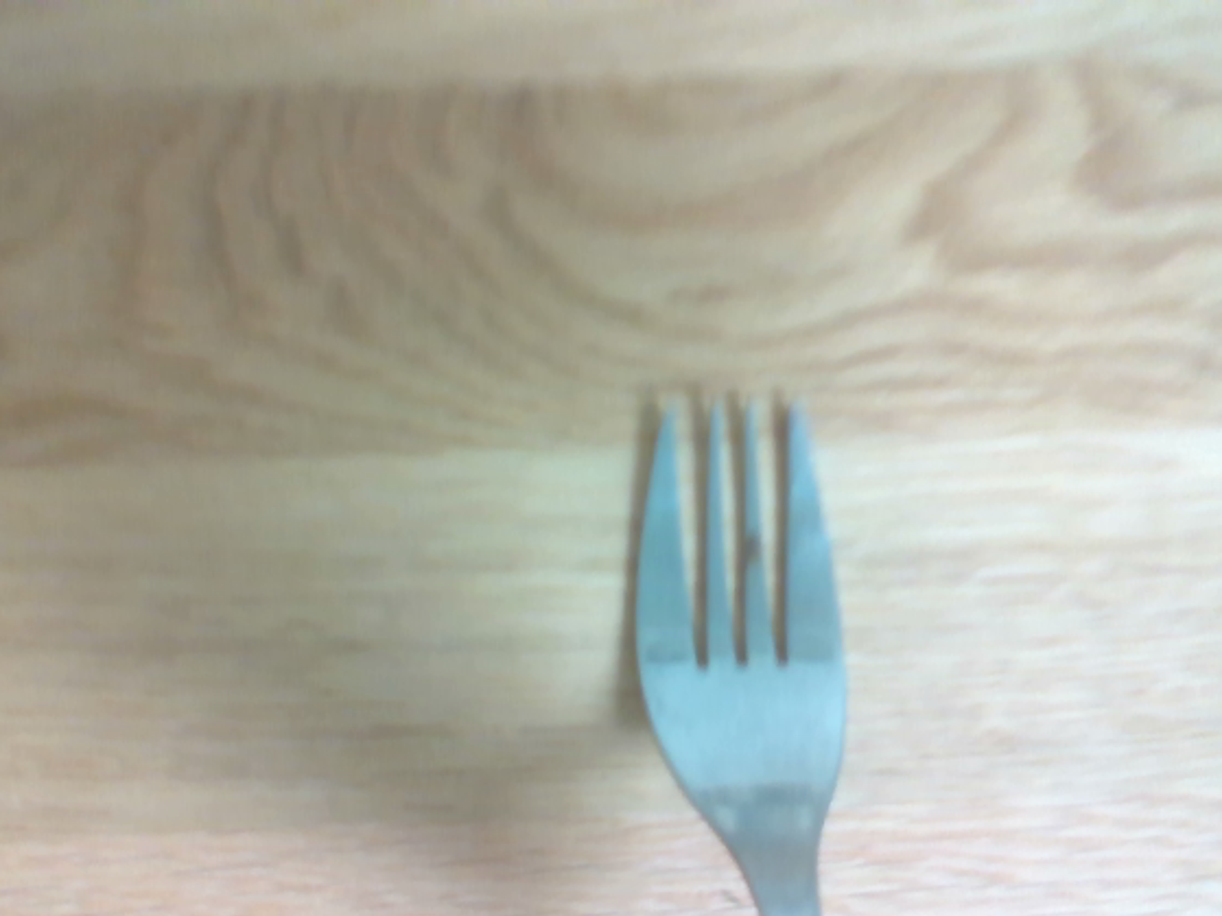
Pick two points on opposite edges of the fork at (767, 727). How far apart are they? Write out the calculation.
Physical size ≈ 2.5 cm
Endpoints: (659, 738), (843, 720)
Apparent size = √((843 - 659)² + (738 - 720)²) = 185 px
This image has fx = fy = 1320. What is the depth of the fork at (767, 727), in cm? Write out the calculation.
Distance from the camera = focal length · physical size / apparent size = 1320 · 2.5 / 185 = 17.8 cm
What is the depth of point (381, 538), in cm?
18.4
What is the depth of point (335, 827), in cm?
18.3
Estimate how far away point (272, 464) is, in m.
0.183
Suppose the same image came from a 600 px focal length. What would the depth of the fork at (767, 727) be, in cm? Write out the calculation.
Distance from the camera = focal length · physical size / apparent size = 600 · 2.5 / 185 = 8.1 cm
